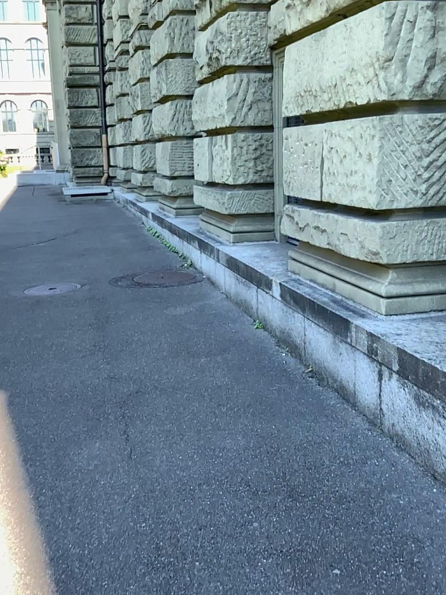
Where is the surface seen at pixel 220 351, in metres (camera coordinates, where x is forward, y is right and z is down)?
(4.78, -0.01, 0.35)

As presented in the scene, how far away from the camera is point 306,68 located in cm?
427

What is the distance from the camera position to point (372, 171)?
11.9 feet

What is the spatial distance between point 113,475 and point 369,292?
5.65 feet

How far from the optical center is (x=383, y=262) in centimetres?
372

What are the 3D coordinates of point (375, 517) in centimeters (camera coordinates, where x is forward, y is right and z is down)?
(271, 57, 81)

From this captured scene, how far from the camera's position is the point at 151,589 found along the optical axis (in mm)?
2346

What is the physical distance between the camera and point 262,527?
2684 millimetres

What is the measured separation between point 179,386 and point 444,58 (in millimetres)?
2220

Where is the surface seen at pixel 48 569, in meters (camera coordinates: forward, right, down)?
(2.49, -0.60, 0.93)

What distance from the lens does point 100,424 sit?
12.3ft

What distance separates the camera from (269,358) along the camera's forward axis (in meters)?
4.63

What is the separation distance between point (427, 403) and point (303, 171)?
191 cm

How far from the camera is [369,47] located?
369 cm

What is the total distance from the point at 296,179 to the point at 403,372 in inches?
69.1

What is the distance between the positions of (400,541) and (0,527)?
1.48 meters

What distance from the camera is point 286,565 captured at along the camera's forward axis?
244cm
